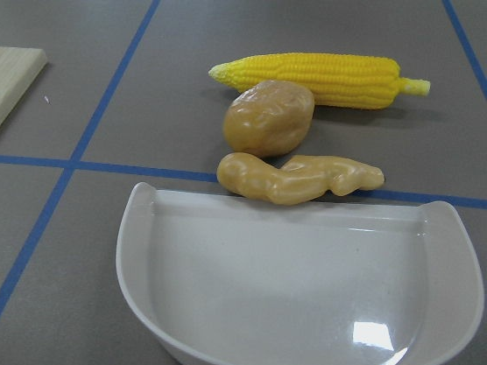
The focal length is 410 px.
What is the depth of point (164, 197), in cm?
33.7
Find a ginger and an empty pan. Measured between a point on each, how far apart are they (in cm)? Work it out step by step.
Ginger: at (293, 175), depth ≈ 31.7 cm
Empty pan: at (293, 289), depth ≈ 28.5 cm
Offset across the image ≈ 8.3 cm
Depth offset = 31.7 − 28.5 = 3.2 cm
Total distance = √(offset across the image² + depth offset²) = √(8.3² + 3.2²) = 8.9 cm
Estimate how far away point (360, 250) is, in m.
0.303
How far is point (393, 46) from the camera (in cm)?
48.1
